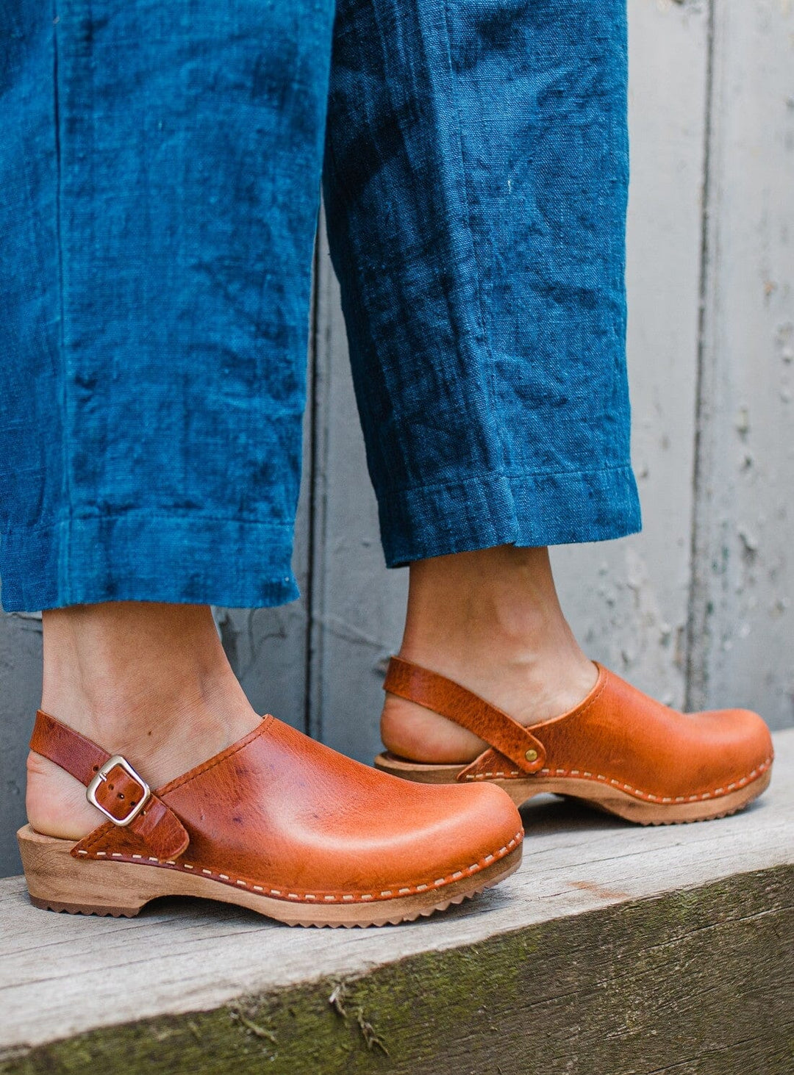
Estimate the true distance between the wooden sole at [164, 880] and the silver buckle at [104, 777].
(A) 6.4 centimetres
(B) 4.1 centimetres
A
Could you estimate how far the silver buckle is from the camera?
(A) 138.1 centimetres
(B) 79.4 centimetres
B
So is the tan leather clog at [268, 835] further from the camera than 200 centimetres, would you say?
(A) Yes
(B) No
B
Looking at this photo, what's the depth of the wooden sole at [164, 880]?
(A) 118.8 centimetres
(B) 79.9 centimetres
B
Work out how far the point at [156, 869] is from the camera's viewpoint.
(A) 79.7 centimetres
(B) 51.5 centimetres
A
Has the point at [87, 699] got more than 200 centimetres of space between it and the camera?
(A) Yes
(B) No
B
